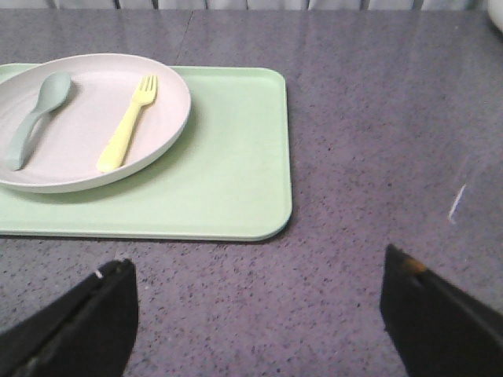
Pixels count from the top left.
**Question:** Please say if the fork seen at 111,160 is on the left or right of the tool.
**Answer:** Left.

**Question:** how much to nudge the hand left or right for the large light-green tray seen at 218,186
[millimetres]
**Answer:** Left 33 mm.

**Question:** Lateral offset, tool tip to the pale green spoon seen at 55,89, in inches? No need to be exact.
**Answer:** Left 9 in.

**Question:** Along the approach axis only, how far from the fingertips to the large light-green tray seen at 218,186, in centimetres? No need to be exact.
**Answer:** 23 cm.

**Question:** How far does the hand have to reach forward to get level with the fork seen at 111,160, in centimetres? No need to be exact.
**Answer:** 26 cm.

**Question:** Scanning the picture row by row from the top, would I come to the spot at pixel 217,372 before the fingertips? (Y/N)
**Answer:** N.

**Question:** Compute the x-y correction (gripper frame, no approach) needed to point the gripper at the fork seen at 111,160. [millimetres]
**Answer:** Left 139 mm; down 45 mm.

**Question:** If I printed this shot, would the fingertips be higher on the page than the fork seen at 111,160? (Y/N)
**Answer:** N.

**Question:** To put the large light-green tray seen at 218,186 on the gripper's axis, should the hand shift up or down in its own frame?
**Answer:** Down.

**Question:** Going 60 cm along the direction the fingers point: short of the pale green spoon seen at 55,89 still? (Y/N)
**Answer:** N.

